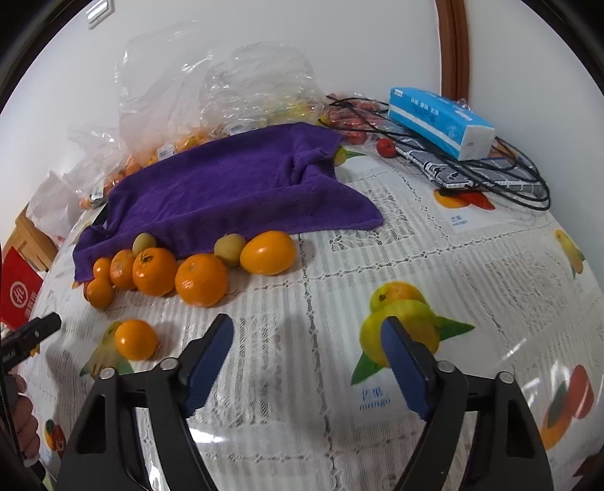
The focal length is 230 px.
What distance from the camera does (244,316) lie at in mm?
155

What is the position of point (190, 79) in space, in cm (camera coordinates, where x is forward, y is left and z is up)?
(24.7, 18.0, 27.6)

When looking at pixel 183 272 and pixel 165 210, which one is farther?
pixel 165 210

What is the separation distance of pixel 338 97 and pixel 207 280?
0.42 meters

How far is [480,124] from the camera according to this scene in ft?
0.65

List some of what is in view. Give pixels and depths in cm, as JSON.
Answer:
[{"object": "blue tissue pack", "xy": [442, 121], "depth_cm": 22.3}]

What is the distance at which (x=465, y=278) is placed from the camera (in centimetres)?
14.6

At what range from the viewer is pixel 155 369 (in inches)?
2.41

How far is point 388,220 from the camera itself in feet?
0.65

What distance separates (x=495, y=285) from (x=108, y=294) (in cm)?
34.9

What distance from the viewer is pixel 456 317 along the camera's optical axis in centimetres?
12.9

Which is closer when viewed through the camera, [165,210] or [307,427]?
[307,427]

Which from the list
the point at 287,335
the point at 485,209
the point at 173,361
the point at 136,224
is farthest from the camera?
the point at 136,224

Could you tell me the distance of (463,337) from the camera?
0.12 m

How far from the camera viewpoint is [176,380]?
0.06m

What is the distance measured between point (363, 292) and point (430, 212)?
110mm

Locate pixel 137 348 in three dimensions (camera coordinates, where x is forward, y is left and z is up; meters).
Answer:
(0.122, 0.118, -0.063)

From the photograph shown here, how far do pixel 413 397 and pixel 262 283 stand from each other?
0.433 feet
